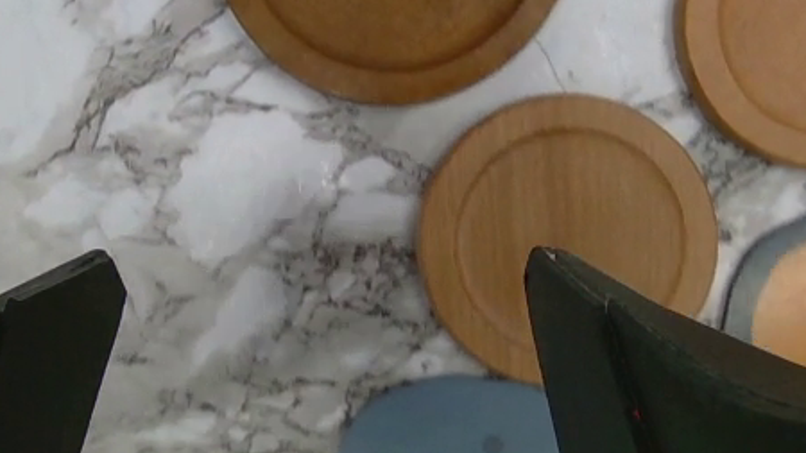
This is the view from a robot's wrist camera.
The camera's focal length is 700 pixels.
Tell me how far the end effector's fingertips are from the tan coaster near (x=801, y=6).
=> 0.168 m
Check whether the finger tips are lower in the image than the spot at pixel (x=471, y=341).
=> no
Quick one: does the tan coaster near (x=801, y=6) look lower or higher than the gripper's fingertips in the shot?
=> higher
